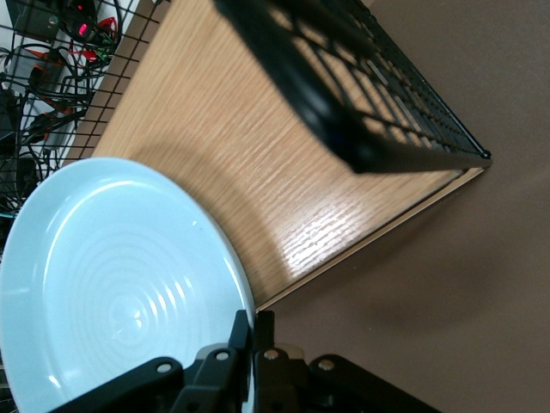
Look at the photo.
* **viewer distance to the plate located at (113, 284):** 18.4 centimetres
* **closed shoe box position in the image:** closed shoe box not visible
